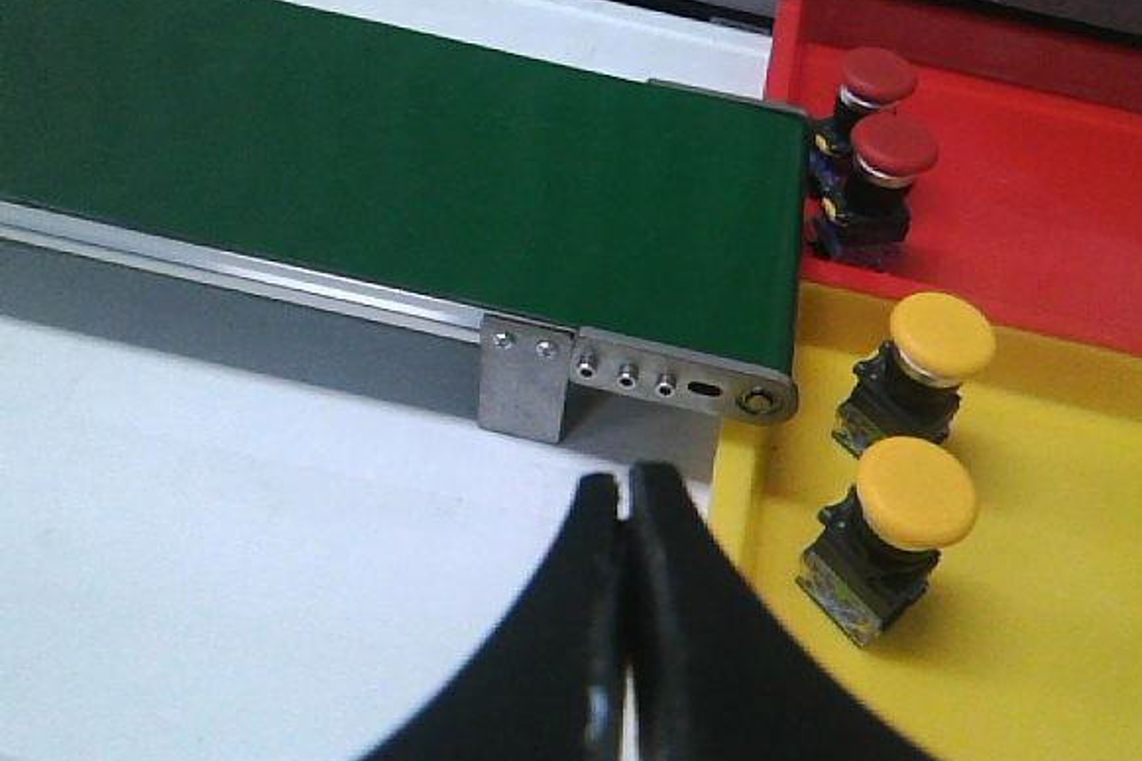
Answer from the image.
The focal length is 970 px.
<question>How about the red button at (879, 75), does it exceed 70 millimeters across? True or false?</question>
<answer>false</answer>
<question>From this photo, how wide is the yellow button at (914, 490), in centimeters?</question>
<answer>3.7 centimeters</answer>
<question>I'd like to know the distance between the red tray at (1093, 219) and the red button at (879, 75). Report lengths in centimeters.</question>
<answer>15.9 centimeters</answer>
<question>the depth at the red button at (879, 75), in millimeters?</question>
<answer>454 millimeters</answer>
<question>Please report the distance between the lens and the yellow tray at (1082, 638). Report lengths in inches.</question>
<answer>14.1 inches</answer>
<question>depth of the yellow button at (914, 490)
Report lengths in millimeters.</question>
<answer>301 millimeters</answer>
